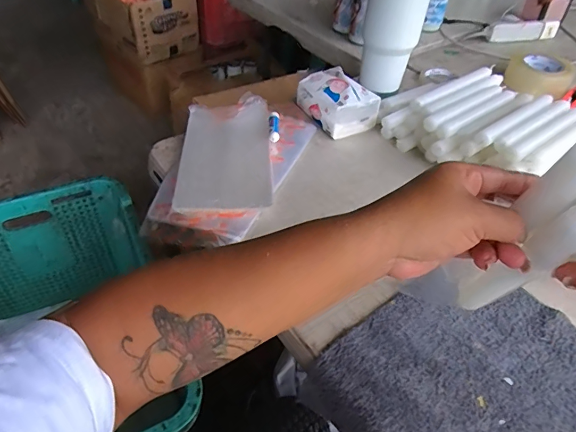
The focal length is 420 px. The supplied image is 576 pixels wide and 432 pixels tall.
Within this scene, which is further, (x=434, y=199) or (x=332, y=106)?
(x=332, y=106)

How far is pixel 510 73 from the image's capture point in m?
0.885

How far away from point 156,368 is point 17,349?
0.260 feet

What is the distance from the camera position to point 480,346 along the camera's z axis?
17.13 inches

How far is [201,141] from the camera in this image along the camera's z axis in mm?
656

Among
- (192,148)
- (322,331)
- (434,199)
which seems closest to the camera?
(434,199)

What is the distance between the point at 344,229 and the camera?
260 millimetres

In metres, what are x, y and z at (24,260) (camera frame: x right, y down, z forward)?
(-0.535, 0.090, 0.849)

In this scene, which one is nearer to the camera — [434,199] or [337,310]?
[434,199]

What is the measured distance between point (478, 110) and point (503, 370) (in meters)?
0.411

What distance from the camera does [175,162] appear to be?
2.056 feet

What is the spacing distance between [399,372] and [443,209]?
225mm

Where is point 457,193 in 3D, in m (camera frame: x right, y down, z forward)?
(0.102, -0.014, 0.253)

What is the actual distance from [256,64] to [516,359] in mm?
1652

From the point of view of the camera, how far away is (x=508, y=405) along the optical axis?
39.3cm

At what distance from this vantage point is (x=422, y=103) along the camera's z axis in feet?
2.203

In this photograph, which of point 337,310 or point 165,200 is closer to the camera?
point 337,310

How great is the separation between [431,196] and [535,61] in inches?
32.24

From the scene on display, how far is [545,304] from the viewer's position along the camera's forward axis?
19.05 inches

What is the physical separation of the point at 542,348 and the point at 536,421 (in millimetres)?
82

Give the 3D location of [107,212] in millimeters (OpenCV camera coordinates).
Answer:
(-376, -8, 871)

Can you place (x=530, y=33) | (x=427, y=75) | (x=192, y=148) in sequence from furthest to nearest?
(x=530, y=33) → (x=427, y=75) → (x=192, y=148)

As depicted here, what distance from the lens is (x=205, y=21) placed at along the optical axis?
187.2 centimetres
